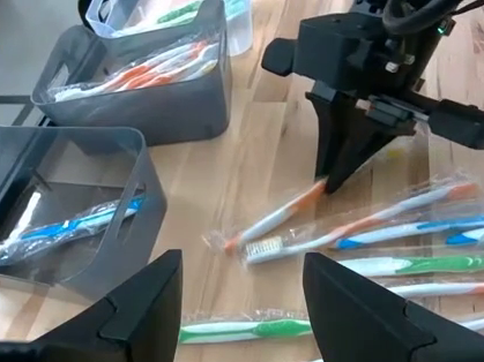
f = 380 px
Q1. Need to align with the green toothbrush at (213, 332): what's my horizontal and vertical correction? Give it in cm.
A1. left by 1 / down by 13

Q2. how far till the fingertips are even with the green toothbrush at (213, 332)
Give it in cm. Digits only.
A2. 13

